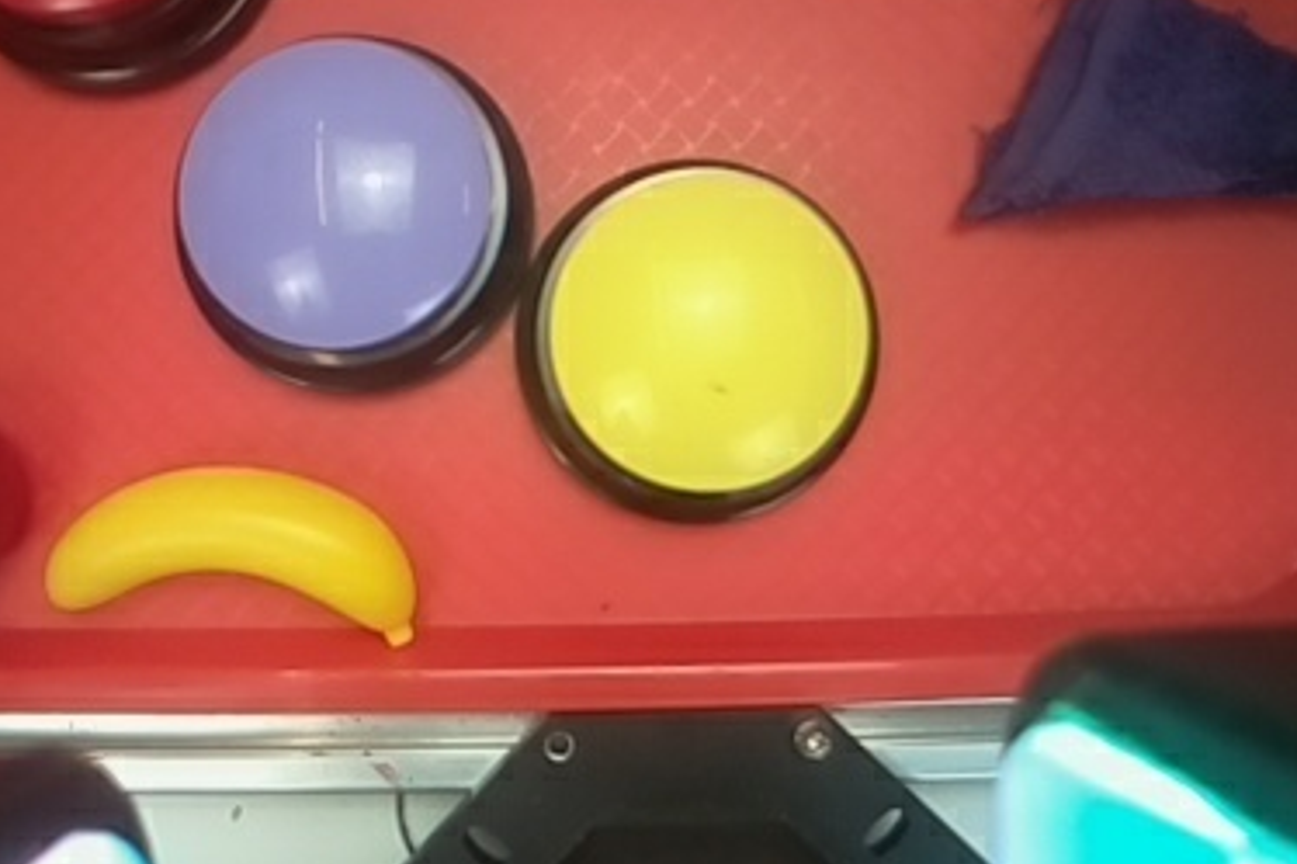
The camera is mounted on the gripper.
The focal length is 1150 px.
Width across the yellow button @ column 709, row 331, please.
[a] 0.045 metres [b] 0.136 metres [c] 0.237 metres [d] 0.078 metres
d
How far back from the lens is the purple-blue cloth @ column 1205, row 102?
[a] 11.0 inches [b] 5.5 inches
a
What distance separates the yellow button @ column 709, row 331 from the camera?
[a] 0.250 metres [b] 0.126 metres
a
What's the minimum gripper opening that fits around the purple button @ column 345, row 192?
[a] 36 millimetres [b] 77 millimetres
b
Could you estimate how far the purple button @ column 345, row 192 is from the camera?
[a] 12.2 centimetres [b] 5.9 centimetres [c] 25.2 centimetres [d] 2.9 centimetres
c
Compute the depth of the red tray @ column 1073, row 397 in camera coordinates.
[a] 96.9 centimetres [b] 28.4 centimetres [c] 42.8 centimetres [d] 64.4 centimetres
b
